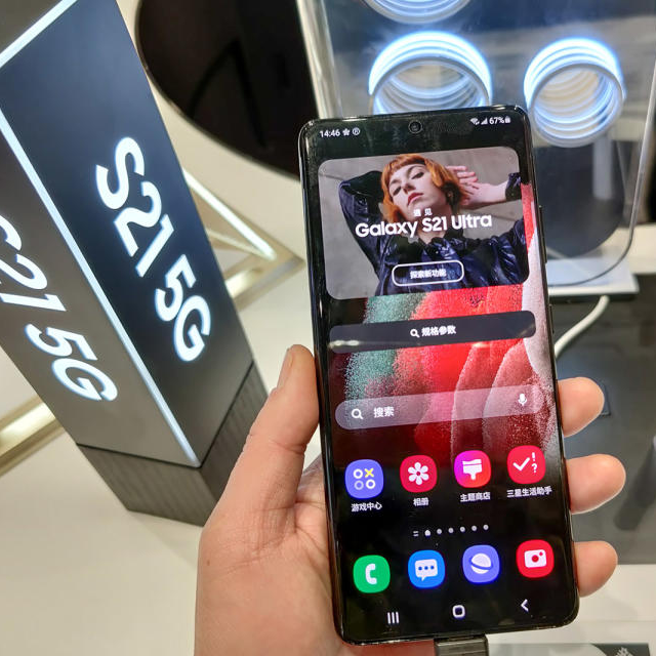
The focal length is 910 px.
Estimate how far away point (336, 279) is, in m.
0.301
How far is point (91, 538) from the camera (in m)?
0.372
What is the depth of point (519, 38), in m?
0.360
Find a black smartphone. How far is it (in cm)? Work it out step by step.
Location: (435, 376)
Opposite edges: (410, 114), (459, 634)
Size in the image = sqrt((459 - 410)**2 + (634 - 114)**2) = 522 px
Actual size ~ 17.2 cm
Depth = focal length * actual size / size in the image = 910 * 17.2 / 522 = 30.0 cm
